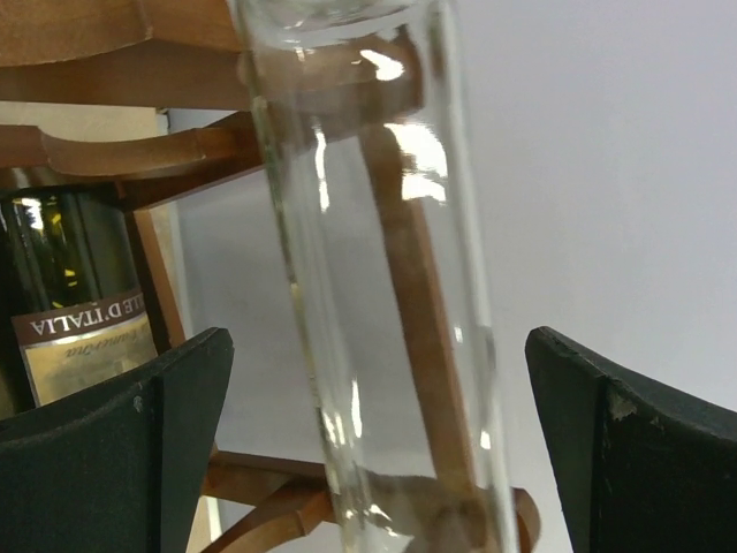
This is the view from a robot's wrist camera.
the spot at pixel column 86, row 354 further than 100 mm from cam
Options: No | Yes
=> Yes
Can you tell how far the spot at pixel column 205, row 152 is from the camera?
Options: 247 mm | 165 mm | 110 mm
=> 247 mm
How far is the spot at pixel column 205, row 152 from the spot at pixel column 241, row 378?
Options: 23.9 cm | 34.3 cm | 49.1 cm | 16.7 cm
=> 23.9 cm
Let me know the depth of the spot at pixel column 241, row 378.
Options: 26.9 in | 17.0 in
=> 17.0 in
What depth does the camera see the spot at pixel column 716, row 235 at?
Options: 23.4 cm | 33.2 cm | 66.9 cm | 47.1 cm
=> 23.4 cm
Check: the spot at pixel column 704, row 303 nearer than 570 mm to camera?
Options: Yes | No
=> Yes
